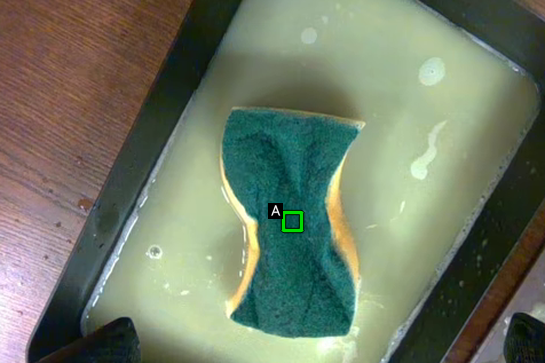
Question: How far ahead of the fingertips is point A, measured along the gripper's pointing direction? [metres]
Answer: 0.090 meters.

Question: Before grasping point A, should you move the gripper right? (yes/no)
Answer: No.

